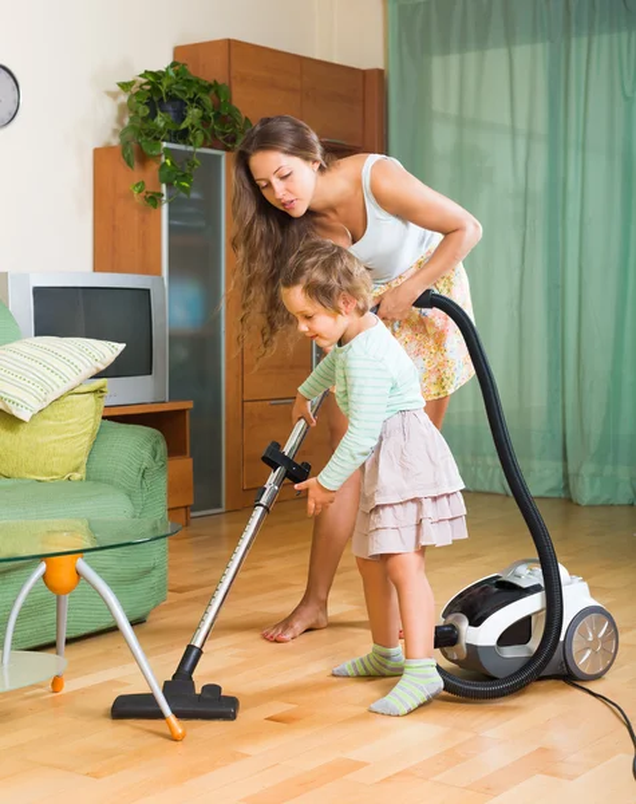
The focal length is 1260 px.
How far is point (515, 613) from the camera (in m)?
2.475
